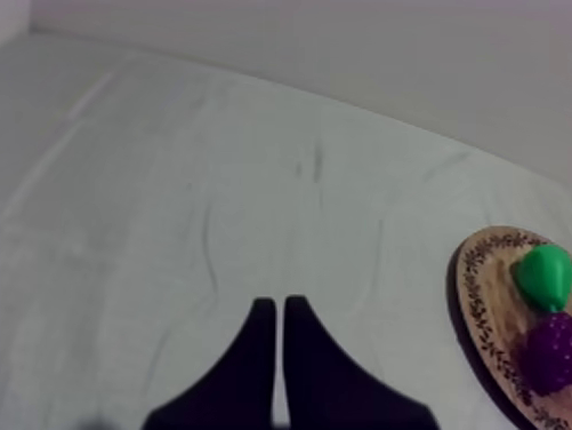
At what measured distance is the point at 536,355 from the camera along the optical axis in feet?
1.10

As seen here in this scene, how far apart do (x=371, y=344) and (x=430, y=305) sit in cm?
8.3

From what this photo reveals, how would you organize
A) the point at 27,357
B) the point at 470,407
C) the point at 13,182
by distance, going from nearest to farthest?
the point at 27,357
the point at 470,407
the point at 13,182

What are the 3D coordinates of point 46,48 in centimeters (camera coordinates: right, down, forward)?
(-36.8, -25.8, 57.4)

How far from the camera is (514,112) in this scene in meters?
0.66

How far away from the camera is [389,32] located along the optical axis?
60.6 cm

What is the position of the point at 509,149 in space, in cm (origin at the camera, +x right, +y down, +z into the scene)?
(39.2, -11.5, 69.7)

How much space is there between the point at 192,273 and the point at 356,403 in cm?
29.6

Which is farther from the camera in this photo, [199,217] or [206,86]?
[206,86]

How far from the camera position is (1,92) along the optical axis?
46.4 cm

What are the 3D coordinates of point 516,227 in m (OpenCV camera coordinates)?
(0.321, 0.016, 0.556)

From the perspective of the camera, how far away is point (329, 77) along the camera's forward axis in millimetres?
660

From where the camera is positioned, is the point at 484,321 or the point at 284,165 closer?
the point at 484,321

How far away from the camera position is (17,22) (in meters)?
0.57

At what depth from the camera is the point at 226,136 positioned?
513 millimetres

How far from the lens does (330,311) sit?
0.36 meters

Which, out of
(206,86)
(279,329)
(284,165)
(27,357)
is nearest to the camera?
(279,329)

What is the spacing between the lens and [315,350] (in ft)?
0.31

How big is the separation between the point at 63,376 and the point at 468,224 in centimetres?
47.0

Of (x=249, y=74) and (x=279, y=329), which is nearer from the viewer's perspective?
(x=279, y=329)

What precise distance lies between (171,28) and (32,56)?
220 mm

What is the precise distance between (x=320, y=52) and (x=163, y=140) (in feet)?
0.97

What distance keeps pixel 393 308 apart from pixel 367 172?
0.21 meters
